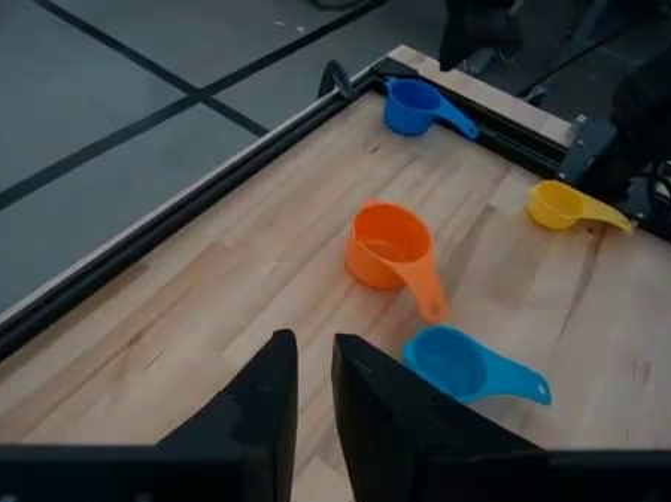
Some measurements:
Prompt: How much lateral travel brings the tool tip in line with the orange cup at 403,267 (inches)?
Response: 4.4 inches to the right

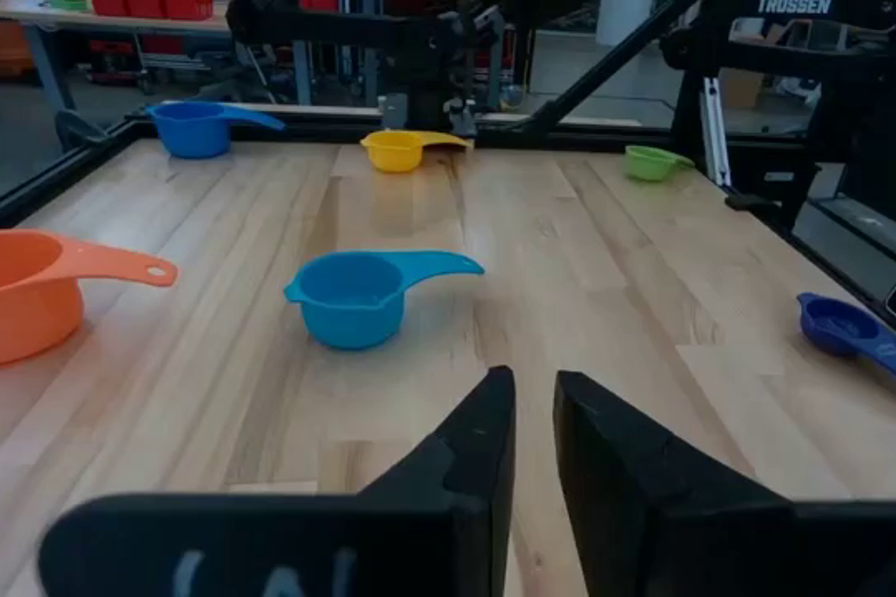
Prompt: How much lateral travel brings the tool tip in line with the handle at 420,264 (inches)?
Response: 2.4 inches to the left

